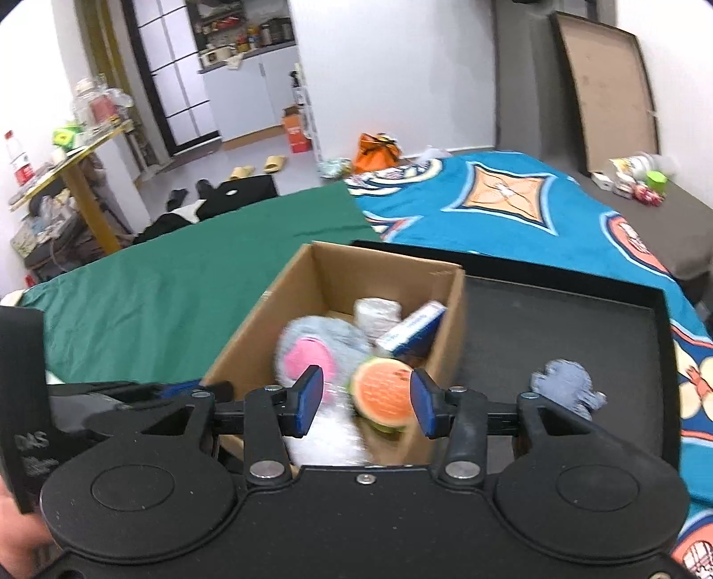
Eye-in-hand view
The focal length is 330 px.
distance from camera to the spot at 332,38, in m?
Depth: 1.130 m.
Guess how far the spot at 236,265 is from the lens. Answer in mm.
Around 492 mm.
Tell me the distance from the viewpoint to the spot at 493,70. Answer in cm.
Close to 126.4 cm.
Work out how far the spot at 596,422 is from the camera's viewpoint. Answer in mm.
It's 230 mm away.
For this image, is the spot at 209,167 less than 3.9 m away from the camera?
yes
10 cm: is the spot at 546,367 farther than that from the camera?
yes
